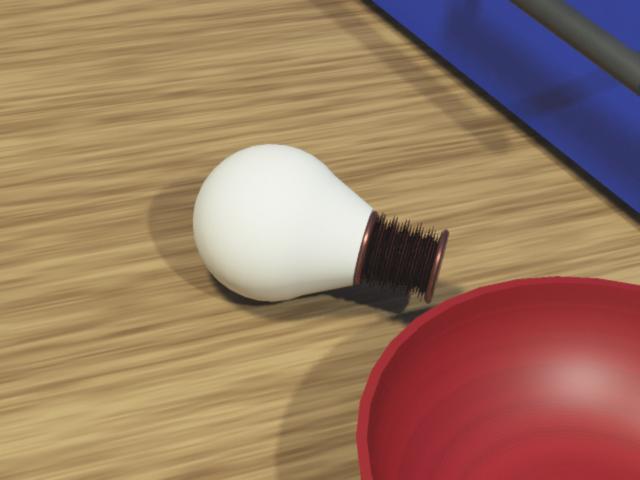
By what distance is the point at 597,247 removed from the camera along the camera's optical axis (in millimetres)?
557

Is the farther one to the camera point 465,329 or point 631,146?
point 631,146

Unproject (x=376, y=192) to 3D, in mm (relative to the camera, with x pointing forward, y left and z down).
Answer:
(564, -21, -18)

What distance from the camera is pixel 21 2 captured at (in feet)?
2.06

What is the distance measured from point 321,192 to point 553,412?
0.329 feet

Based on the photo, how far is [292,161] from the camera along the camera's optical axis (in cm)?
48.7

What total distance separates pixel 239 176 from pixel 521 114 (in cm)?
15.6

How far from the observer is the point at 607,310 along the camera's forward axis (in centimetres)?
48.0

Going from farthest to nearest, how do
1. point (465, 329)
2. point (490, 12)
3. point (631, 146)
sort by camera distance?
point (490, 12)
point (631, 146)
point (465, 329)

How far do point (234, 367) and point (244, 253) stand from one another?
0.04 metres

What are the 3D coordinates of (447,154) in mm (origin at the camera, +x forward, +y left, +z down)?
(588, -49, -33)

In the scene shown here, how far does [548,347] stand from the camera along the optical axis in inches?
18.90

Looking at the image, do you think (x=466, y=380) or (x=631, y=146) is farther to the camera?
(x=631, y=146)

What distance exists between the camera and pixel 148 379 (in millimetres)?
477

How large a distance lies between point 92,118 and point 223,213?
4.55 inches

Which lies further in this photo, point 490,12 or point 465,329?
point 490,12

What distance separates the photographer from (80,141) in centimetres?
56.4

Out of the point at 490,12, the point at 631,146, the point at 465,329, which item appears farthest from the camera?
the point at 490,12

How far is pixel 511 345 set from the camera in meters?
0.48

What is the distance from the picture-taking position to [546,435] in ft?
1.55

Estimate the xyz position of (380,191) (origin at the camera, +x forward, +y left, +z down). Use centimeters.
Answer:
(56.5, -2.2, -1.8)

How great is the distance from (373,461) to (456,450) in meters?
0.04

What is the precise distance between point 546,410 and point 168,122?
19.2 cm
